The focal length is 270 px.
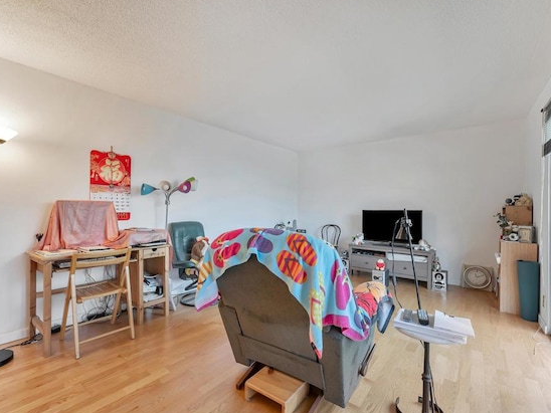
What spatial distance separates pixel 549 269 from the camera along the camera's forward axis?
2.71 metres

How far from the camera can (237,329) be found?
176 cm

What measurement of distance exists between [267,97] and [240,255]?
2251 millimetres

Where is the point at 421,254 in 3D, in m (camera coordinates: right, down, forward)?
(2.18, 0.73, 4.20)

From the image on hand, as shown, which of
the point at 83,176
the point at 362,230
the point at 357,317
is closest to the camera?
the point at 357,317

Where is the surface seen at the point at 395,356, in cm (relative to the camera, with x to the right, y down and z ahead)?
(97, 122, 226)

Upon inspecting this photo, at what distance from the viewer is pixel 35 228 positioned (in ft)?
7.98

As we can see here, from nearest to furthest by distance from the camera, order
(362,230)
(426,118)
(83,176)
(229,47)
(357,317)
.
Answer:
(357,317) < (229,47) < (83,176) < (426,118) < (362,230)

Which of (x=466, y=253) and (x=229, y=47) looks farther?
(x=466, y=253)

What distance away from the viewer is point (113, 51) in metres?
2.13

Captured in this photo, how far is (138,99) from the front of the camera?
313 centimetres

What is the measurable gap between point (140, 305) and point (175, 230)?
1067mm

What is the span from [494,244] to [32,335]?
18.8 ft

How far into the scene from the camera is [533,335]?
2669 millimetres

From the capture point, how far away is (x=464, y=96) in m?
3.11

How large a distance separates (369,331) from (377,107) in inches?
106

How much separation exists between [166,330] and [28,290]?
131 cm

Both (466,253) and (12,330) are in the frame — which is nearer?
(12,330)

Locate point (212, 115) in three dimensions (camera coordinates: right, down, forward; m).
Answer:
(-0.86, -1.24, 3.62)

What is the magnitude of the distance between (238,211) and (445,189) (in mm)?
3364

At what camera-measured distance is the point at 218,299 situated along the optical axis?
1.71 meters

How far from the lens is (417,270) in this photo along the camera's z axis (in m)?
4.29
